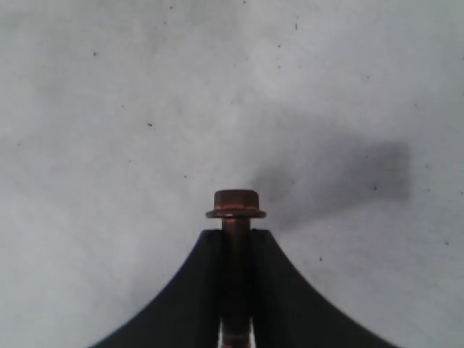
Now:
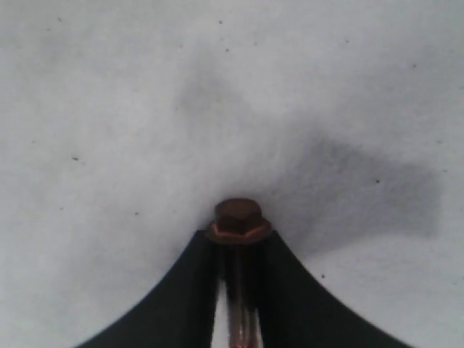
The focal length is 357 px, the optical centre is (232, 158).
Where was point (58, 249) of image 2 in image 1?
[117, 194]
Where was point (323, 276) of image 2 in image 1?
[321, 258]
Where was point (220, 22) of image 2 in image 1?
[278, 46]
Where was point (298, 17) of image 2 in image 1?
[335, 54]
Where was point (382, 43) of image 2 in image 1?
[393, 83]
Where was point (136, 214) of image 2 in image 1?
[184, 177]
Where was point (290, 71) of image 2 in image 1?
[322, 91]
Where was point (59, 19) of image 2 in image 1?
[165, 24]
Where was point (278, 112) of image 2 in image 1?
[308, 120]
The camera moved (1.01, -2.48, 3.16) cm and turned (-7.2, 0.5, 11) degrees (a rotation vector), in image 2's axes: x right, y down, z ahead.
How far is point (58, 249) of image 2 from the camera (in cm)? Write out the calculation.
Match in image 1: (117, 194)
Lens distortion: small
Corrected for the turn = (117, 194) rotated by (7.2, -0.5, -11) degrees = (119, 171)
Disparity in y = 171 - 249 = -78 px
Pixels from centre = 171 - 158 = 13 px
Depth = (focal length × move down - pixels from centre × move ahead) / disparity = (357 × (-2.48) - 13 × 3.16) / (-78) = (-885.36 - 41.08) / (-78) = -926.44 / (-78) = 11.9 cm
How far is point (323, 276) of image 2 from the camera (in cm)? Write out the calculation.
Match in image 1: (321, 258)
Lens distortion: small
Corrected for the turn = (321, 258) rotated by (7.2, -0.5, -11) degrees = (328, 193)
Disparity in y = 193 - 276 = -83 px
Pixels from centre = 193 - 158 = 35 px
Depth = (focal length × move down - pixels from centre × move ahead) / disparity = (357 × (-2.48) - 35 × 3.16) / (-83) = (-885.36 - 110.6) / (-83) = -995.96 / (-83) = 12.0 cm
